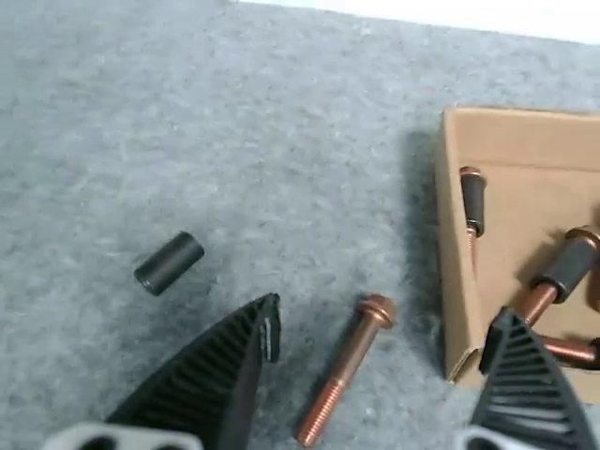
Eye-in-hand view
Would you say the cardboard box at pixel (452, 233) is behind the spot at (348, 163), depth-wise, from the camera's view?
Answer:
no
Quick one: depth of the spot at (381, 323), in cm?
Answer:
Its depth is about 20.0 cm.
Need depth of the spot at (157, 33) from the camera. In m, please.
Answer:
The spot at (157, 33) sits about 0.396 m away.
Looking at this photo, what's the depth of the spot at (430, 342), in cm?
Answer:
20.2 cm from the camera.
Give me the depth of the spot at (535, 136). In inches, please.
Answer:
10.1 in or so.
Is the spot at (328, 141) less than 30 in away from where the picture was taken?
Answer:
yes
